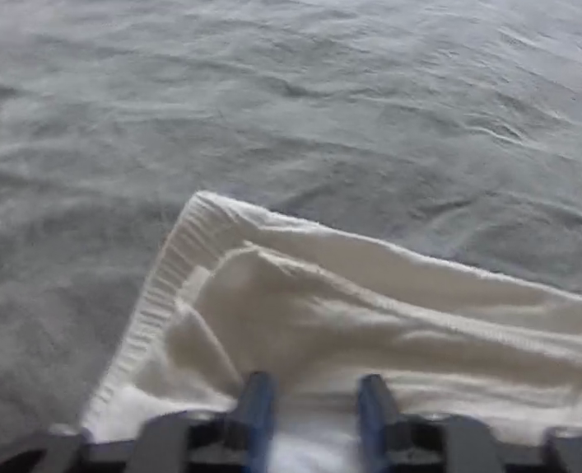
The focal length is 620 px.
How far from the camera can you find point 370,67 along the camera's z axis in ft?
1.135

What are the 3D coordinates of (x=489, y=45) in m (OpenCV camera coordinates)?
(0.147, -0.142, 0.427)

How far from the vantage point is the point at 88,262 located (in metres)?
0.194

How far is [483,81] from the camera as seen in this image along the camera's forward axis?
0.373 meters

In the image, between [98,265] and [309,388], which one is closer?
[309,388]

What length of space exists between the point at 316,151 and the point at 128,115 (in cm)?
8.4

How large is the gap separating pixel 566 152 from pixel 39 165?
0.281m

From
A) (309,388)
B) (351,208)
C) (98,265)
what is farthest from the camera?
(351,208)

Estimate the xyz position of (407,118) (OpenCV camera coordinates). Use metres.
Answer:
(0.060, -0.061, 0.311)

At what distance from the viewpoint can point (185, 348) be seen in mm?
159

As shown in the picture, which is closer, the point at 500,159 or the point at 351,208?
the point at 351,208

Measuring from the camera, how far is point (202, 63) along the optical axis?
30.6cm

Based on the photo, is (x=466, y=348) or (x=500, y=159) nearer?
(x=466, y=348)

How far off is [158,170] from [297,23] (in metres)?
0.180

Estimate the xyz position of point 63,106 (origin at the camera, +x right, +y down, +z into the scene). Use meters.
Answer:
(-0.100, -0.057, 0.254)

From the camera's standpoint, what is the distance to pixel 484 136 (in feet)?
1.047

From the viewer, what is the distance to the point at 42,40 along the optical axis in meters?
0.292

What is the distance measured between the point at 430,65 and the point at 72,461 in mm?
342

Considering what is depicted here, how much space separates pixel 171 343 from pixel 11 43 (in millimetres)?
213

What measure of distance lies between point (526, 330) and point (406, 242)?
61 mm

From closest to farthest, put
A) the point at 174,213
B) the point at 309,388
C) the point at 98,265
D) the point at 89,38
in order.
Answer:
the point at 309,388, the point at 98,265, the point at 174,213, the point at 89,38

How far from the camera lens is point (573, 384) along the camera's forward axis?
7.17 inches

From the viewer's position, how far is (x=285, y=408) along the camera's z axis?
0.156 meters
